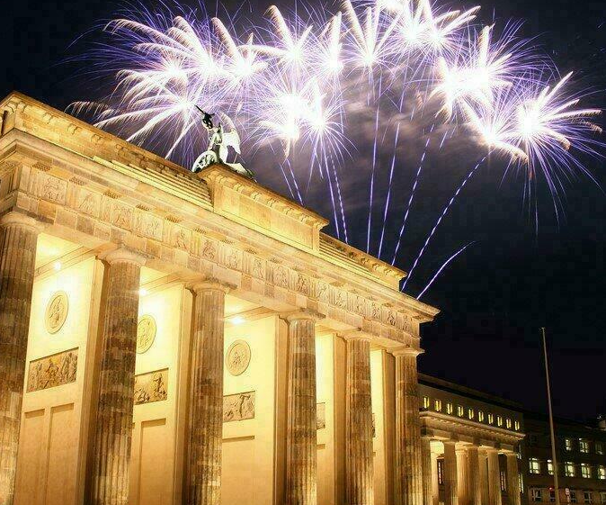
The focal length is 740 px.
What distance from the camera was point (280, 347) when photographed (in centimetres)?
3346

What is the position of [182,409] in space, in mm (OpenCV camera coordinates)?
(-4752, 6151, 28643)

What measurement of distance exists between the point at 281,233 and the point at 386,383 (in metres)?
10.8

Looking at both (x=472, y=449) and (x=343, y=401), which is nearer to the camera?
(x=343, y=401)

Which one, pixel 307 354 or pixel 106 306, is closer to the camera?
pixel 106 306

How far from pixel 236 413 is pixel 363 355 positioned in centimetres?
704

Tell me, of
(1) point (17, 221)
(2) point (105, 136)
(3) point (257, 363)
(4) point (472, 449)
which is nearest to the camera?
(1) point (17, 221)

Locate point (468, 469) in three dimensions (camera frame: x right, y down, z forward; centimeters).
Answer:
(1158, 1517, 5182)

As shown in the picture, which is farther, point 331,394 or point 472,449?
point 472,449

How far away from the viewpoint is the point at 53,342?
92.0 ft

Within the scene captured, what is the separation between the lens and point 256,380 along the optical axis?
33.9 meters

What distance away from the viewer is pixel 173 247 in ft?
91.9

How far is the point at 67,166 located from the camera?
24714 mm

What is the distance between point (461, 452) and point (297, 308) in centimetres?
2564

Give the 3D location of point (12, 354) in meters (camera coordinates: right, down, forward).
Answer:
(-9.00, 3.14, 22.35)

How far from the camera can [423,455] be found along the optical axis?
4123 cm

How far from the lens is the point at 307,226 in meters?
35.9

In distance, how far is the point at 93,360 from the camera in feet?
85.0

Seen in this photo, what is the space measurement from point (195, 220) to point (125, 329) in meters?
5.50

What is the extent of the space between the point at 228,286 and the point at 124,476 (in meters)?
8.75

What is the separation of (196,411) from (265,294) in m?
6.21

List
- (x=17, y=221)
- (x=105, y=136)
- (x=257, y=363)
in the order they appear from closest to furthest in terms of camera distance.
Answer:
(x=17, y=221)
(x=105, y=136)
(x=257, y=363)

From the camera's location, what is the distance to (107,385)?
2473 centimetres
